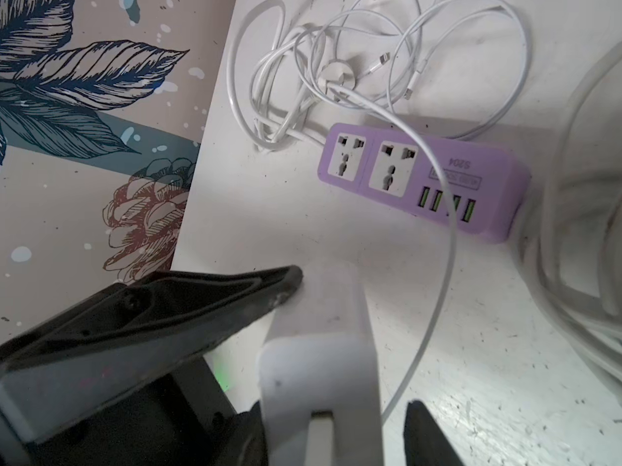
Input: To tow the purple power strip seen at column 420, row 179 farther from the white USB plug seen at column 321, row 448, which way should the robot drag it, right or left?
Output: right
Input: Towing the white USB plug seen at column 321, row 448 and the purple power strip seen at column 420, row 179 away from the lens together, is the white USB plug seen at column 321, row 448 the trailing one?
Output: yes
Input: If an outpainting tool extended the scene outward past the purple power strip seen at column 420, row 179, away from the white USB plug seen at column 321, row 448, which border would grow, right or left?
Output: right
